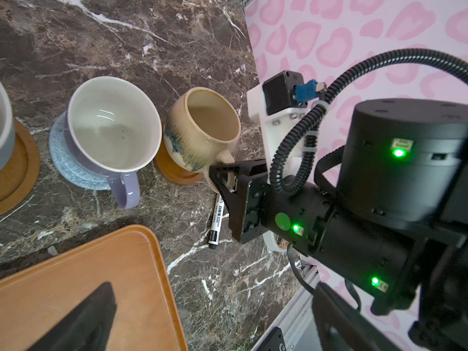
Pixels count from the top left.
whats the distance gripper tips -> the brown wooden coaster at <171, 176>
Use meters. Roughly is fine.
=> 0.24 m
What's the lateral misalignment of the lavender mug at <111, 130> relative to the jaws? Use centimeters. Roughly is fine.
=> Left by 13 cm
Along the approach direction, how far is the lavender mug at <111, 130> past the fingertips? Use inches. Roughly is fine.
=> 8 in
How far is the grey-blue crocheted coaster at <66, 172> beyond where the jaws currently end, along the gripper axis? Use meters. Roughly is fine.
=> 0.15 m
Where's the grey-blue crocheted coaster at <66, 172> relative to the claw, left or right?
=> Left
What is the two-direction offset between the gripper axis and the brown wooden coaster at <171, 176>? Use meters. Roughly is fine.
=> Left by 0.06 m; down by 0.06 m
